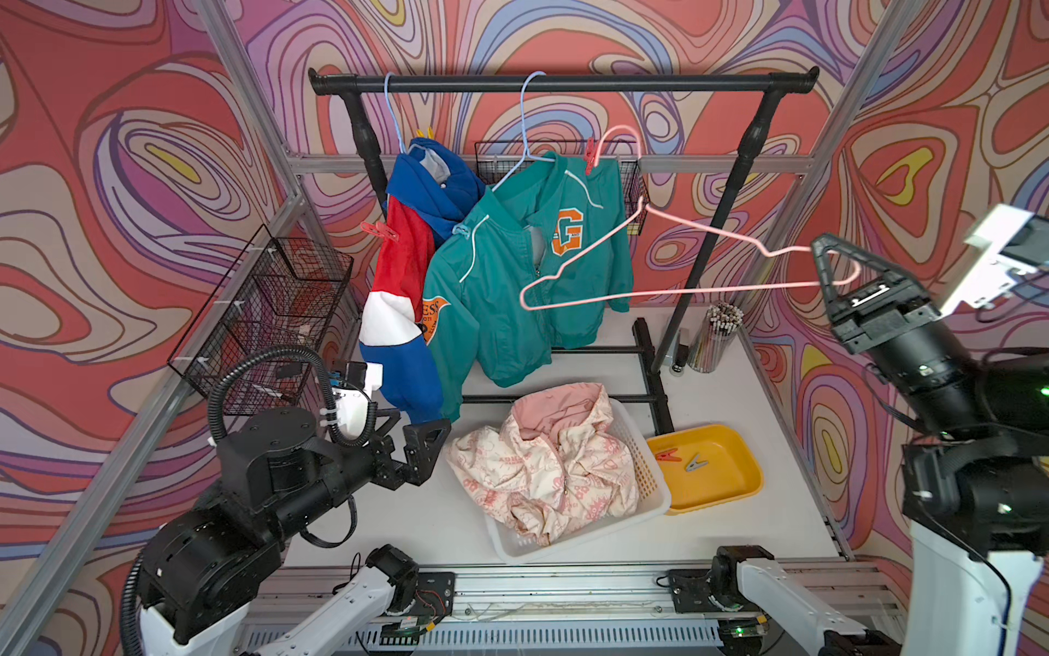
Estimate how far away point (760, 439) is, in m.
0.95
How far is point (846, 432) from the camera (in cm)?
84.4
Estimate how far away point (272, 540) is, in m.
0.34
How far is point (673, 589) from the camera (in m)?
0.75
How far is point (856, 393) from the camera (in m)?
0.81
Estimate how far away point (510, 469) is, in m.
0.77
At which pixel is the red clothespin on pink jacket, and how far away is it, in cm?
(667, 455), 91.8 cm
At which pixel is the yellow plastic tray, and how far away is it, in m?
(699, 467), 0.907 m
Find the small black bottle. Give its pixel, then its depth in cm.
(682, 355), 105.5 cm
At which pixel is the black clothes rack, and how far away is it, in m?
(657, 361), 0.994 m
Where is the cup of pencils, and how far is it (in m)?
(722, 321), 0.949 m
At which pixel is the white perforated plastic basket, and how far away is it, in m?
(653, 501), 0.797 m
